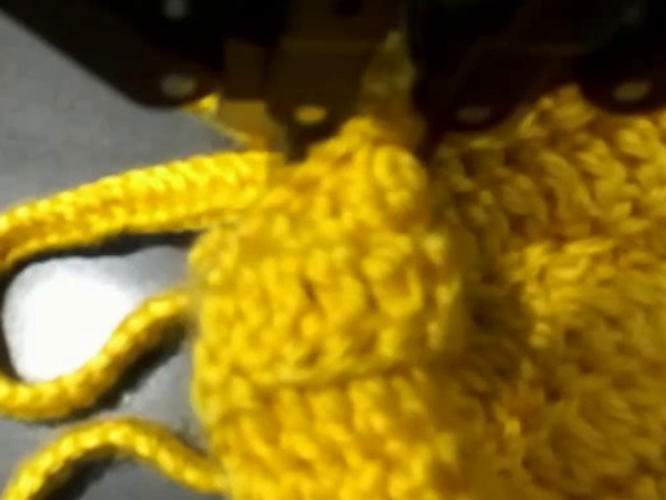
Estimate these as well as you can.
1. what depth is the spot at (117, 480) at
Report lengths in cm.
It's roughly 17.2 centimeters from the lens.
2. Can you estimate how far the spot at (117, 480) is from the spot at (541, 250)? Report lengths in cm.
About 8.7 centimeters apart.
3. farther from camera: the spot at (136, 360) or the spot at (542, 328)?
The spot at (136, 360).
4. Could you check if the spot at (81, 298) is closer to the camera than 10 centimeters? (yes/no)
no
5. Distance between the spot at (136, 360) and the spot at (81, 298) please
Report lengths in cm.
Looks like 1.7 centimeters.
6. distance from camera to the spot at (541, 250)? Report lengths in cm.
13.9 centimeters from the camera.
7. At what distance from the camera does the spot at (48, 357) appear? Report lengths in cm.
I'd estimate 17.2 centimeters.
